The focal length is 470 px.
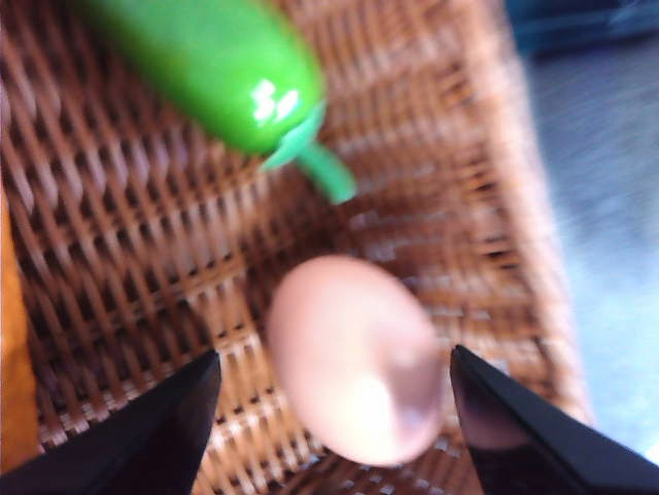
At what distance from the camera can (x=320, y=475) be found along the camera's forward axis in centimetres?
15.2

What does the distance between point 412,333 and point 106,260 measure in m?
0.082

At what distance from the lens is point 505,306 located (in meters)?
0.127

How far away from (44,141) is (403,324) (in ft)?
0.328

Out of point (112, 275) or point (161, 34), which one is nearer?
point (161, 34)

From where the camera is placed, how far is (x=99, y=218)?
121mm

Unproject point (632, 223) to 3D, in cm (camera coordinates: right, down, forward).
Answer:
(14.8, -1.2, 24.0)

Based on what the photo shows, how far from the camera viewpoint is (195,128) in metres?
0.130

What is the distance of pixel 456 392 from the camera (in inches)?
4.68

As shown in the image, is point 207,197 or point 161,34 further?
point 207,197

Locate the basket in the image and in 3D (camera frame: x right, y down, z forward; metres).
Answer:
(125, 268), at (-0.058, 0.006, 0.125)

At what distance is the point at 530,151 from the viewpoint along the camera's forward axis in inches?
7.95

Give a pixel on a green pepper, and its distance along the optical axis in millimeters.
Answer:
[207,62], 100 millimeters

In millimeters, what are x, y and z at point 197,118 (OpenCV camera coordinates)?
(-34, -30, 109)

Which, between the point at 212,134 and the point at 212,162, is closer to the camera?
the point at 212,134

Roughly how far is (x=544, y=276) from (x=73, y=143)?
4.85 inches

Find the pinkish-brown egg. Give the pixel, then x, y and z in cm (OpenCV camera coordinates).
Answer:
(355, 356), at (0.3, 2.7, 11.6)

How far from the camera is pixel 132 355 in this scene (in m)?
0.128

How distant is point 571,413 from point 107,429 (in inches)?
4.51

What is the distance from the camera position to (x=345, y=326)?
0.386 feet
